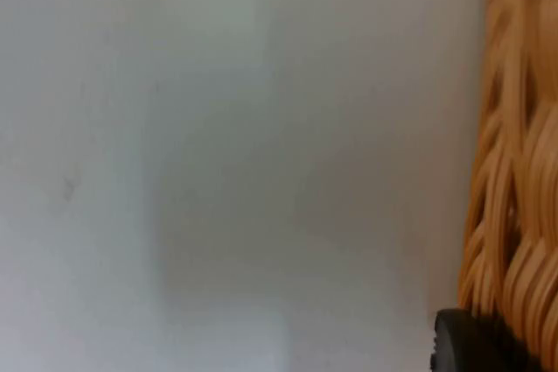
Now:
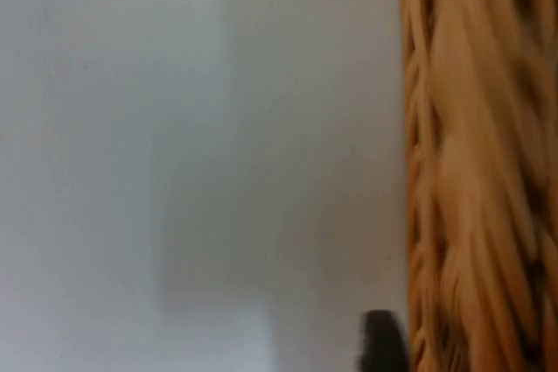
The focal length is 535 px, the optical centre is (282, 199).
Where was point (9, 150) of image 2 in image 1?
[97, 186]
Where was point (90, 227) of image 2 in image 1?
[191, 252]
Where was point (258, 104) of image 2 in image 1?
[357, 92]
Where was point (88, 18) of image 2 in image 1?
[157, 26]
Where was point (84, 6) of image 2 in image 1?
[150, 13]
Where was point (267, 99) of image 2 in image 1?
[367, 84]
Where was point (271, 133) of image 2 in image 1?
[375, 122]
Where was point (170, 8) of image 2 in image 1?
out of view
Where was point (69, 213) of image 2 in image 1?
[168, 241]
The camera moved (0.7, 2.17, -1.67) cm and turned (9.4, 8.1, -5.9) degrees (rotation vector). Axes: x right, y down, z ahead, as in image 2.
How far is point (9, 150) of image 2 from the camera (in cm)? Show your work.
In image 1: (97, 186)
Lens distortion: small
With the camera's turn undone = (97, 186) rotated by (-9.4, -8.1, 5.9) degrees = (4, 252)
Parallax in y = 252 − 150 = 102 px
Pixels from centre = 252 − 199 = 53 px
Depth = (focal length × move down − pixels from centre × move ahead) ÷ parallax = (535 × 2.17 − 53 × (-1.67)) ÷ 102 = (1160.95 − (-88.51)) ÷ 102 = 1249.46 ÷ 102 = 12.2 cm
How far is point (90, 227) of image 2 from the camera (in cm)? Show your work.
In image 1: (191, 252)
Lens distortion: small
With the camera's turn undone = (191, 252) rotated by (-9.4, -8.1, 5.9) degrees = (97, 332)
Parallax in y = 332 − 227 = 105 px
Pixels from centre = 332 − 199 = 133 px
Depth = (focal length × move down − pixels from centre × move ahead) ÷ parallax = (535 × 2.17 − 133 × (-1.67)) ÷ 105 = (1160.95 − (-222.11)) ÷ 105 = 1383.06 ÷ 105 = 13.2 cm
